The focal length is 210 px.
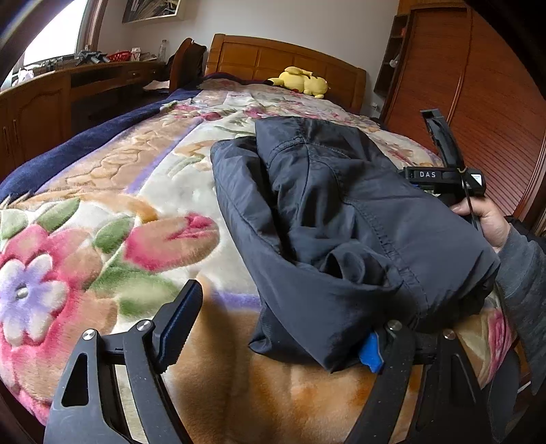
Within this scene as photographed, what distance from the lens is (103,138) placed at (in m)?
0.297

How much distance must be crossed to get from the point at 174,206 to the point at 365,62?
2220 mm

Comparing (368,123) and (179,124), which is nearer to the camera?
(179,124)

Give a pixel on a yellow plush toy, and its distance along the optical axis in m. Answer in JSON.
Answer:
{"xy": [300, 80], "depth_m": 1.287}

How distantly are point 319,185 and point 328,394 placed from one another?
125 mm

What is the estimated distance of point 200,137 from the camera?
0.372m

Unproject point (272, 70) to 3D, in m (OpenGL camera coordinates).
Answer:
(0.037, 1.316, -1.384)

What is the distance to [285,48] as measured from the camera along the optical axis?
127.3cm

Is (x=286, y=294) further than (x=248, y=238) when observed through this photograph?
No

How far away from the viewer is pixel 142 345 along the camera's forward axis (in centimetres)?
5.7

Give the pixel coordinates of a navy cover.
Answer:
(85, 147)

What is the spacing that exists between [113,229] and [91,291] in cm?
6.8

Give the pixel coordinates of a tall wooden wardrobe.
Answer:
(478,102)

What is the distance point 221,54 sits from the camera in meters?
1.253

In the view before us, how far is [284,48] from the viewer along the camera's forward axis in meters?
1.270

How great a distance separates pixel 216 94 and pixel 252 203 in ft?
3.712

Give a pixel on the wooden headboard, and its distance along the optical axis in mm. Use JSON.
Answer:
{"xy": [288, 61], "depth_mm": 1346}

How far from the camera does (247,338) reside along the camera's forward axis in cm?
10.6

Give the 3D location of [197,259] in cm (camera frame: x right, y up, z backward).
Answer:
(-5.1, -2.2, -14.6)

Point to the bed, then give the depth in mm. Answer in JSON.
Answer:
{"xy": [137, 191], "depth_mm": 206}

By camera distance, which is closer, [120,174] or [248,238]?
[248,238]

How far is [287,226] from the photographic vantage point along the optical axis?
0.125 m
